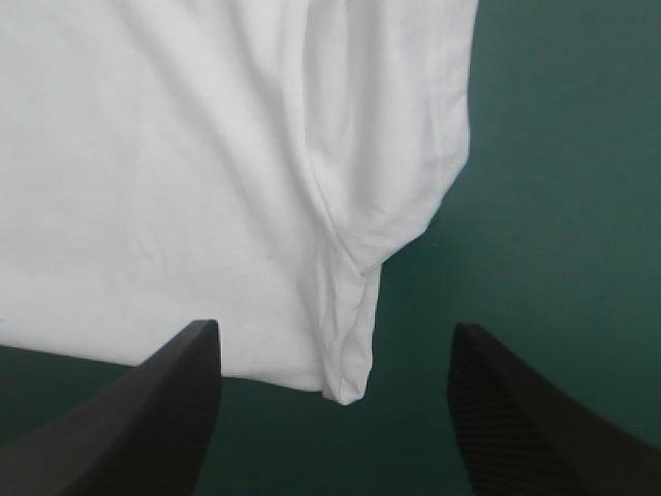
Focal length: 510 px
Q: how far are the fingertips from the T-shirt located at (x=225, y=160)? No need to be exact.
Close to 150 mm.
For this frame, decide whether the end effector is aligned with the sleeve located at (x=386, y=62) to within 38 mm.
no
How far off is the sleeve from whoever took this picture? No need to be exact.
Around 231 mm.
